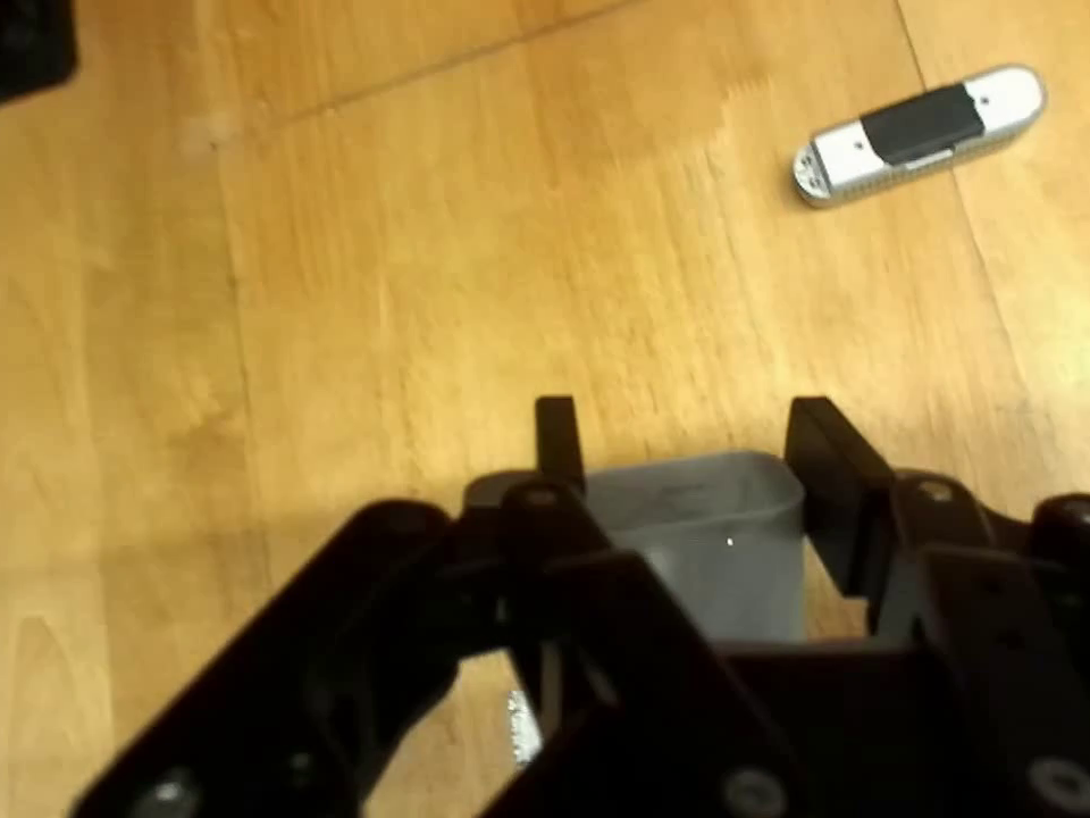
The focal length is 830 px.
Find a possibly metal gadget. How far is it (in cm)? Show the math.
Pixel: (944, 126)
Edge pixels: (907, 98), (932, 169)
Apparent size = √((932 − 907)² + (169 − 98)²) = 75 px
Physical size ≈ 2.8 cm
Depth = focal length × physical size / apparent size = 830 × 2.8 / 75 = 31.0 cm
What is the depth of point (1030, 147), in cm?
32.7
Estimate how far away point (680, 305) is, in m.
0.34
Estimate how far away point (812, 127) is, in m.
0.35
